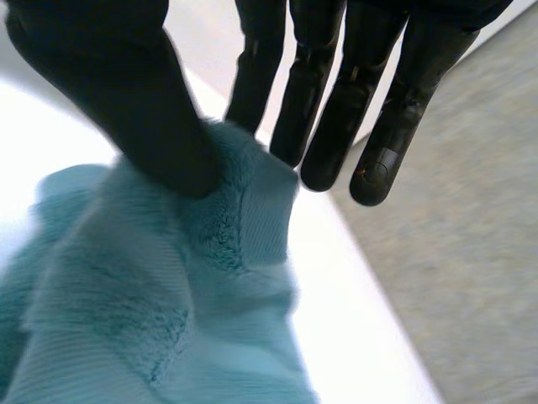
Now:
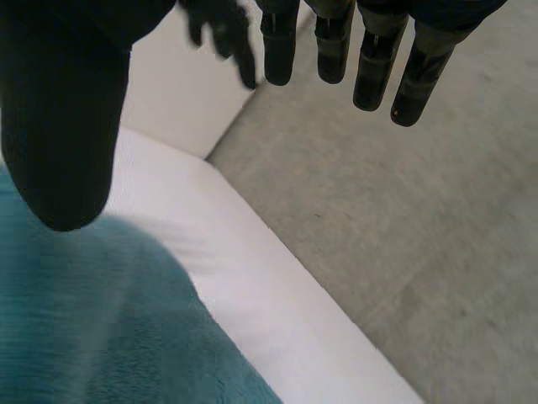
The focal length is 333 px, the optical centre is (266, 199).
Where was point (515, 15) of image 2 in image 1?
out of view
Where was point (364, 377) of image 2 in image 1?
out of view
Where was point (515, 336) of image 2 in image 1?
out of view
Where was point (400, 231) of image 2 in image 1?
out of view
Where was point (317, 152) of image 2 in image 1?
[446, 198]
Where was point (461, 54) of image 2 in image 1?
out of view
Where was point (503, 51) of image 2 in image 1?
out of view
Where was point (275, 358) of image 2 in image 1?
out of view
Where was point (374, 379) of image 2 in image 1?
out of view
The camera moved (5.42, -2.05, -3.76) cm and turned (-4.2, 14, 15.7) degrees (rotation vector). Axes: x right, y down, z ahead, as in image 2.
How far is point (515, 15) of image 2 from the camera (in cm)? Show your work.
In image 1: out of view, so can't triangulate
Estimated depth: about 57.1 cm
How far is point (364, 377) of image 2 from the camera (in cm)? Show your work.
In image 1: out of view, so can't triangulate
Estimated depth: about 47.5 cm
